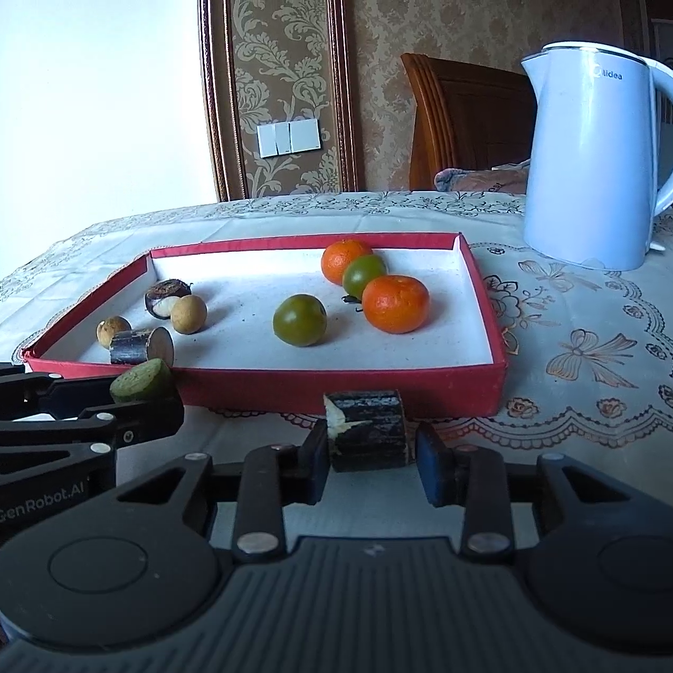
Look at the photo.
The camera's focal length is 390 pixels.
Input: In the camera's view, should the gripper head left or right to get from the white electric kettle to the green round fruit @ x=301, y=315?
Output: Left.
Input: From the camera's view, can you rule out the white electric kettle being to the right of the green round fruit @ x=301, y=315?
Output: No.
